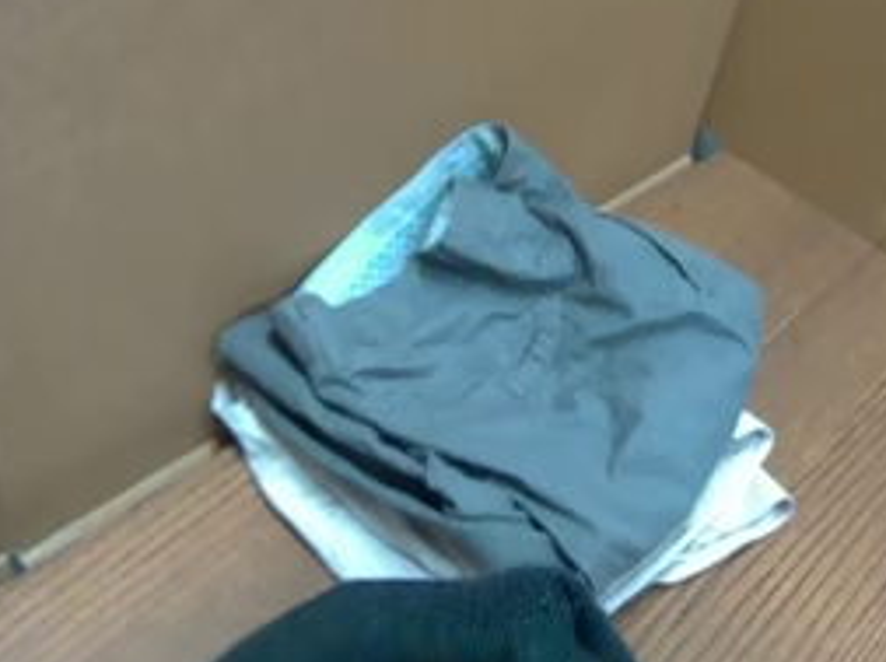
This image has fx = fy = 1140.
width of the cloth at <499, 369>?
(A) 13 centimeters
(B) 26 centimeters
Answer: B
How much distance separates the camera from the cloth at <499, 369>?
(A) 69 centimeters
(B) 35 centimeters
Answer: A
